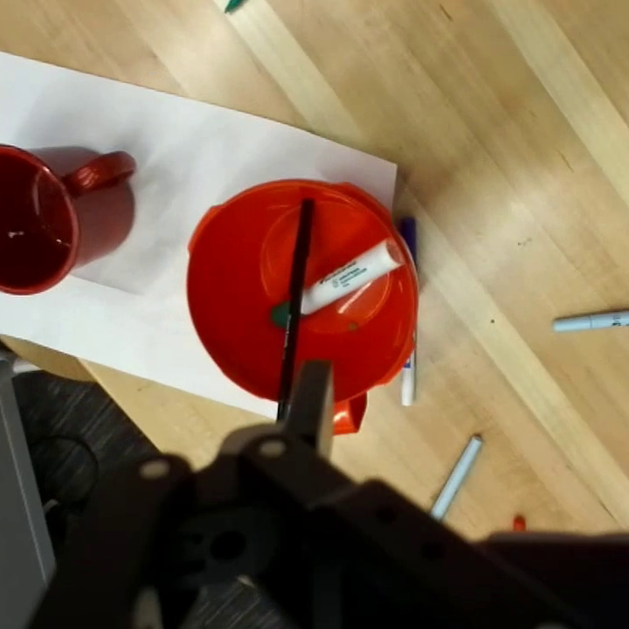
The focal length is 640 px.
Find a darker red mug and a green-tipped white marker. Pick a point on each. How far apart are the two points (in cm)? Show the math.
Darker red mug: pixel (8, 219), depth ≈ 44.6 cm
Green-tipped white marker: pixel (354, 278), depth ≈ 39.1 cm
Gap in the image plane ≈ 24.8 cm
Depth gap = 44.6 - 39.1 = 5.5 cm
Straight-line distance = √(gap in the image plane² + depth gap²) = √(24.8² + 5.5²) = 25.4 cm
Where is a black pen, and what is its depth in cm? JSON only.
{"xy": [299, 262], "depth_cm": 41.5}
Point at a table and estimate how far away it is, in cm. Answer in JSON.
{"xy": [496, 175], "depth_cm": 41.8}
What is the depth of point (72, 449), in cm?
169.4
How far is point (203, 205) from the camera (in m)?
0.452
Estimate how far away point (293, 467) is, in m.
0.108
